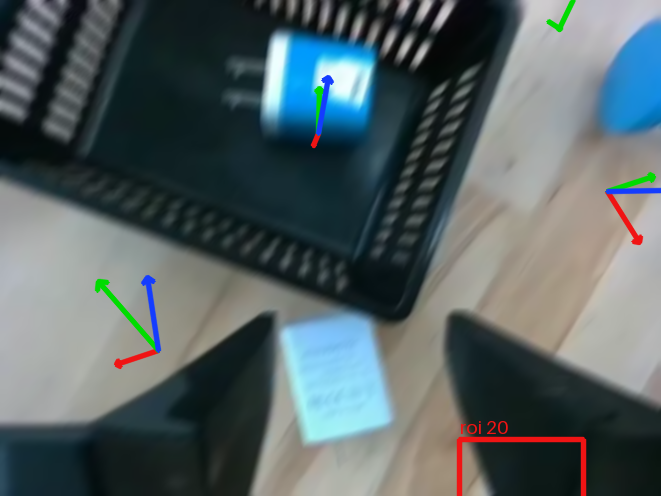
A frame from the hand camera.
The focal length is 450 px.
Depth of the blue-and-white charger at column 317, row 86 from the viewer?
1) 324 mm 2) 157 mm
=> 2
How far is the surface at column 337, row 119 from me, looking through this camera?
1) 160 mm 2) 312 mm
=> 1
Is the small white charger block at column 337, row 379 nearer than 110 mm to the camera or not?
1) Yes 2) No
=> 2
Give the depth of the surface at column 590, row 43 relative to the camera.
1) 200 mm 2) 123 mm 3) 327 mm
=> 1
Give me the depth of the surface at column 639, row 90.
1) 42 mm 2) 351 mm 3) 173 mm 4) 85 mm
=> 3
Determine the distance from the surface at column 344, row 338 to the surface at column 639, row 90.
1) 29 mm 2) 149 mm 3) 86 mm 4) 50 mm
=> 2
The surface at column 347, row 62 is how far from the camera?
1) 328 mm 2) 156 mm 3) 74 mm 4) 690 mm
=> 2
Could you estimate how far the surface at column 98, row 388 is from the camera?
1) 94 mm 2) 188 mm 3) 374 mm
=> 2
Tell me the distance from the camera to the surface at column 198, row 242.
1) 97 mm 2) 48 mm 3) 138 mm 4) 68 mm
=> 3
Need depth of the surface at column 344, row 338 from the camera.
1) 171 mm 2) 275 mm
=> 1
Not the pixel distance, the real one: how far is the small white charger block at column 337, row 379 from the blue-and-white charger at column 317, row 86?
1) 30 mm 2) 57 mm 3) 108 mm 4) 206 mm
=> 3
